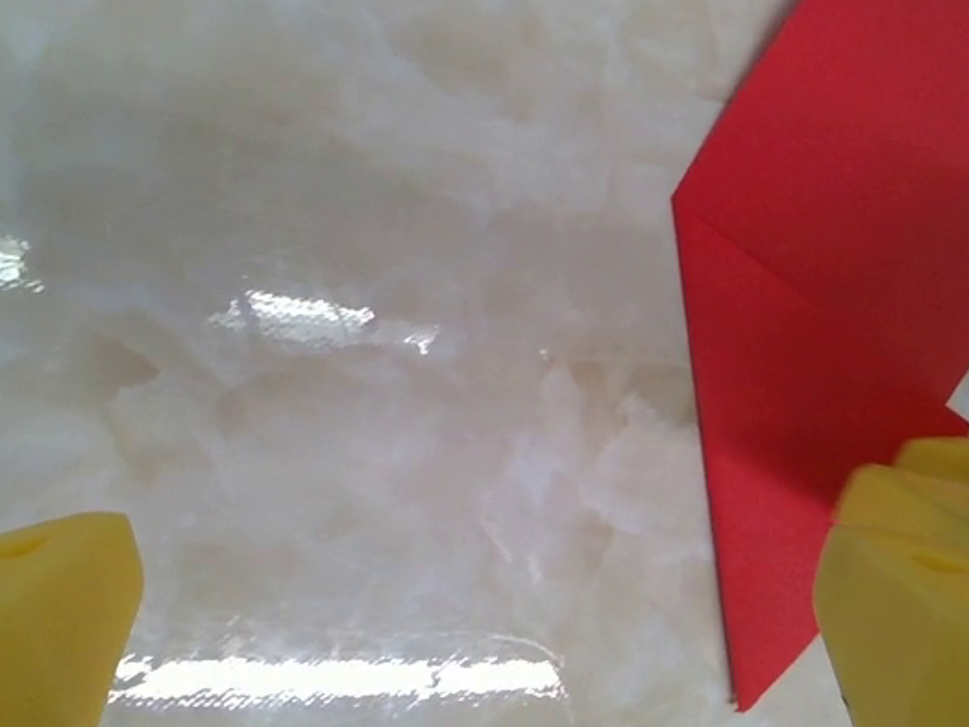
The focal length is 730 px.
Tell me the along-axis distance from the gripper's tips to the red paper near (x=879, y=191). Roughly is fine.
The axial distance from the jaws to the red paper near (x=879, y=191) is 12 centimetres.
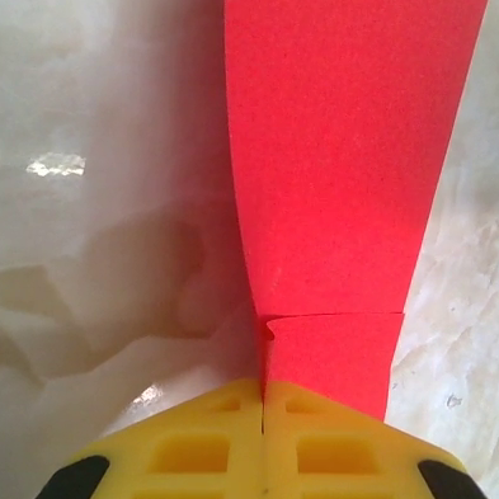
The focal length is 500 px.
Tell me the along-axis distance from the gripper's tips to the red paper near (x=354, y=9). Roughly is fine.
The axial distance from the jaws to the red paper near (x=354, y=9) is 5 centimetres.
